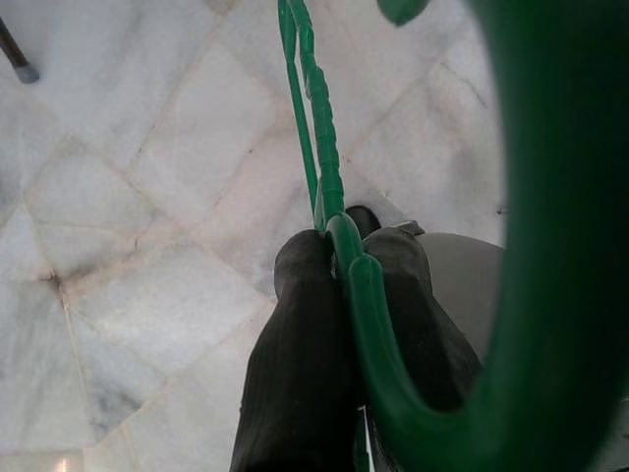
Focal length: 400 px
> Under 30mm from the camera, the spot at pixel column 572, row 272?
no
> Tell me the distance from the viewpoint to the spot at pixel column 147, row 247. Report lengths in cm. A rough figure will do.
62cm
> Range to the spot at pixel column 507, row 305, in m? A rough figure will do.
0.06m
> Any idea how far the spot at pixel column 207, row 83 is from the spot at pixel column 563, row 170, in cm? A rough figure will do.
59cm
